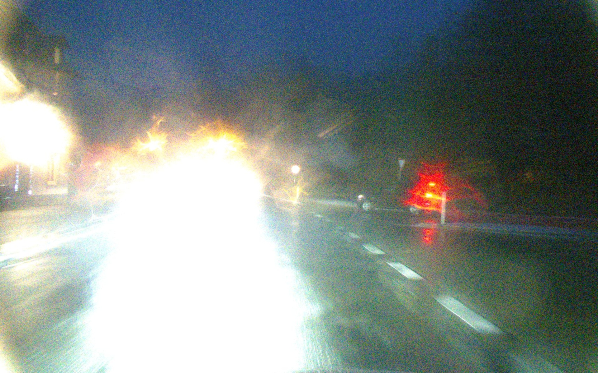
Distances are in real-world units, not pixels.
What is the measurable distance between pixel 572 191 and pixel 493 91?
32.9 ft

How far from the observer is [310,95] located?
51.1m

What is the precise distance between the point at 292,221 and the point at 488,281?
37.0 m

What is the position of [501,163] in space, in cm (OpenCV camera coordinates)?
(1419, -134, 3607)

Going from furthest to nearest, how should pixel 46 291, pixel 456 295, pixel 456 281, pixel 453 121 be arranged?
1. pixel 453 121
2. pixel 456 281
3. pixel 46 291
4. pixel 456 295

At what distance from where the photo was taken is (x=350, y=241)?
44.3ft

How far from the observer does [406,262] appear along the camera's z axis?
32.5 ft

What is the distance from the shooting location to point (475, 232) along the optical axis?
17861 mm

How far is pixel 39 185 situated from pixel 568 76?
36328 millimetres

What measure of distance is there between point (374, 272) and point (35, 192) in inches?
1280

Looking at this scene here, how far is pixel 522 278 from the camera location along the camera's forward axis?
8424 millimetres

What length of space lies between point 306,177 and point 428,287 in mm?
37566

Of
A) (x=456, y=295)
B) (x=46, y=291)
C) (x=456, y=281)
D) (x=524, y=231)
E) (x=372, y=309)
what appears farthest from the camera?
(x=524, y=231)

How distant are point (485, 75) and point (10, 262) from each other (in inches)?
1201

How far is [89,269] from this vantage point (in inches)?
351

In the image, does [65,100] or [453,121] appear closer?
[453,121]

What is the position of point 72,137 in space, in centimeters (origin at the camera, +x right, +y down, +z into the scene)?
(-1758, -330, 3823)

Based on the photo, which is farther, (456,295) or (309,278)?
(309,278)

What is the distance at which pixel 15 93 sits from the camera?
32274mm

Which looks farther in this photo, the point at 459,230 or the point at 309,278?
the point at 459,230

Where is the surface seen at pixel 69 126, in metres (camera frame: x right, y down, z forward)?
(-17.66, -4.09, 37.87)

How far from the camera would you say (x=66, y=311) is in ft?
19.8

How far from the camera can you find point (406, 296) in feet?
22.5
